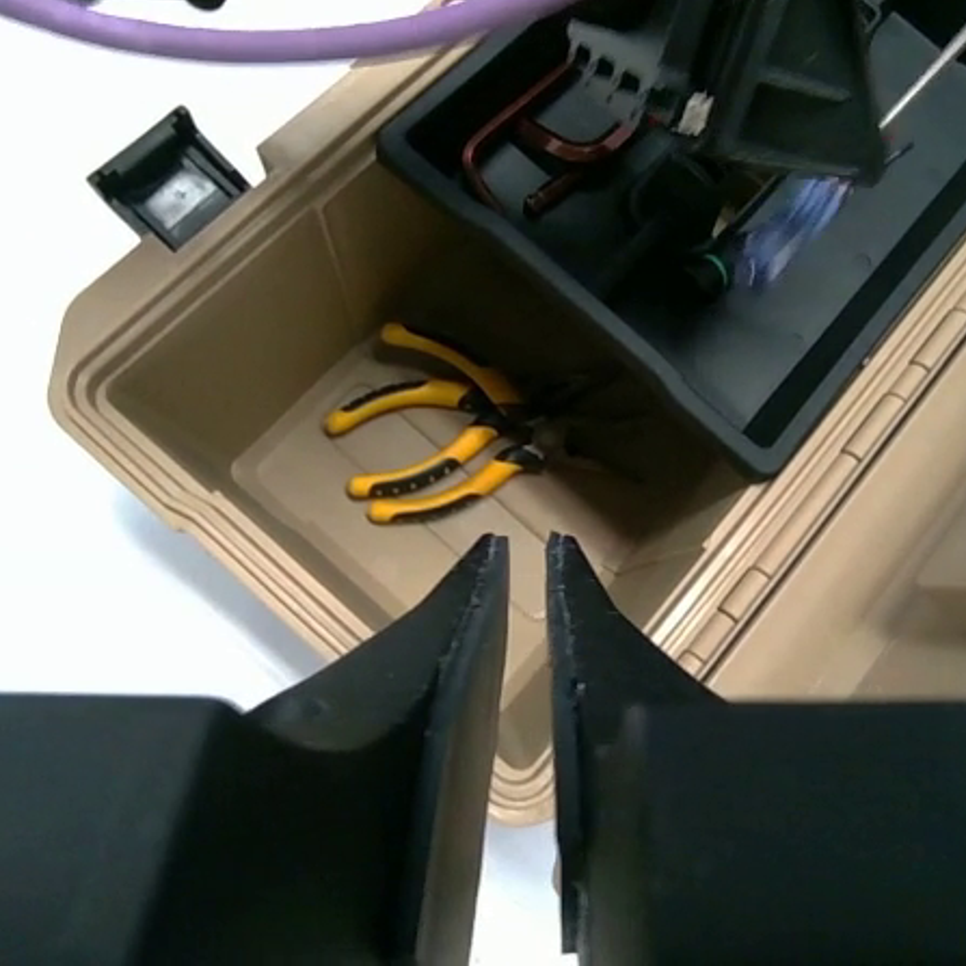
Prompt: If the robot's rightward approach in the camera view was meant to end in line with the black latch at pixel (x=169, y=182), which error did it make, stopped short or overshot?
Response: overshot

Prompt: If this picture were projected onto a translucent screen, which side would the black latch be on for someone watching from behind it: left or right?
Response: right

